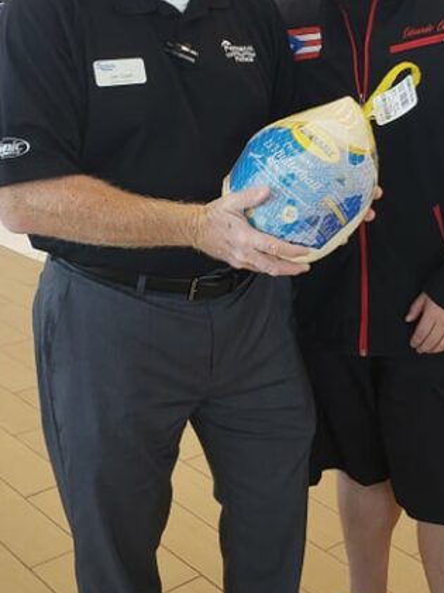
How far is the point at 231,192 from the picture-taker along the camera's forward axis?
1.32m

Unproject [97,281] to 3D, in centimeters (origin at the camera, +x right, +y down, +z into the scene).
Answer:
(-19, -3, 151)

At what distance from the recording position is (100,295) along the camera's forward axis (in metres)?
1.50

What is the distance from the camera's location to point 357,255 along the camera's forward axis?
1.67 m

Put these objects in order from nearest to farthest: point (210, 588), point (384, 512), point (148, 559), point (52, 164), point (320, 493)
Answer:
1. point (52, 164)
2. point (148, 559)
3. point (384, 512)
4. point (210, 588)
5. point (320, 493)

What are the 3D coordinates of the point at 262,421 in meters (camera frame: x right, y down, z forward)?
(0.07, 0.20, 1.64)

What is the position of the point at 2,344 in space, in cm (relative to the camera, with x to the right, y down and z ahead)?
(-82, 17, 378)

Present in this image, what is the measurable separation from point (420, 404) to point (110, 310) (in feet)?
1.88

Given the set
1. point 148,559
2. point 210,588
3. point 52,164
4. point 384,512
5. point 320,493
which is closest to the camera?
point 52,164

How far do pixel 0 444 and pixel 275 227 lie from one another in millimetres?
1969

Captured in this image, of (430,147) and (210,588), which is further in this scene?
(210,588)

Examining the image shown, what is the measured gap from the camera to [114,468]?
5.08 feet

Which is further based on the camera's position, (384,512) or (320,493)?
(320,493)

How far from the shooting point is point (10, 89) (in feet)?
4.56

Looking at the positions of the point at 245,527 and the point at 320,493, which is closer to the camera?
the point at 245,527

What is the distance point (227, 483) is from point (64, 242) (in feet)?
1.65

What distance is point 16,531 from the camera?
2568mm

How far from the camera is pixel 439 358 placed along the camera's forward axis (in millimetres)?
1677

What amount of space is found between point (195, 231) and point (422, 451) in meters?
0.65

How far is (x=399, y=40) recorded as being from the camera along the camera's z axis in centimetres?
157

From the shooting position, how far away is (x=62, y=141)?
140 centimetres

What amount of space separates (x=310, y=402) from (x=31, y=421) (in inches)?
64.7

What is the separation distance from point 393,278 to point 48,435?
62cm
